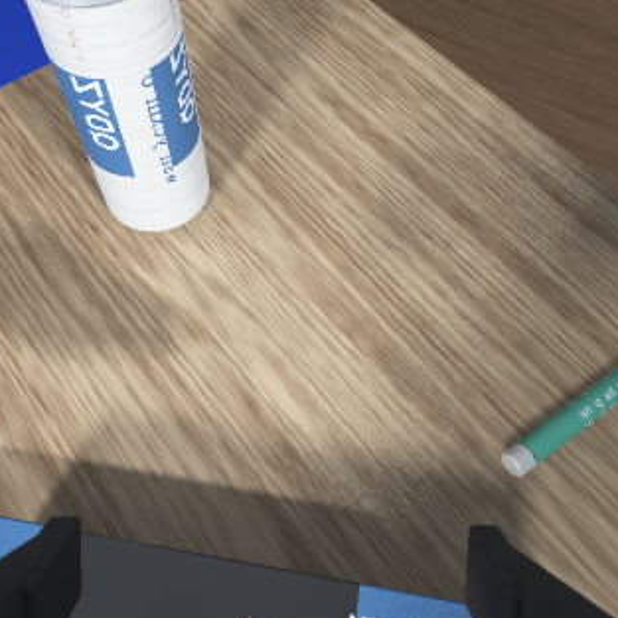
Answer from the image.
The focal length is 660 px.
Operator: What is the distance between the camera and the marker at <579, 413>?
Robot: 10.7 inches
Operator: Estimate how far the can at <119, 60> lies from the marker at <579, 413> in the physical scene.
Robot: 8.8 inches
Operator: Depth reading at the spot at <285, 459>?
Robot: 10.7 inches
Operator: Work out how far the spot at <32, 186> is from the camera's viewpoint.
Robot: 13.3 inches
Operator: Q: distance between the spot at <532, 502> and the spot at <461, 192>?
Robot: 6.1 inches
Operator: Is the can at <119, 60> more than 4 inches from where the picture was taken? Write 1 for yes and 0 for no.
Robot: 1
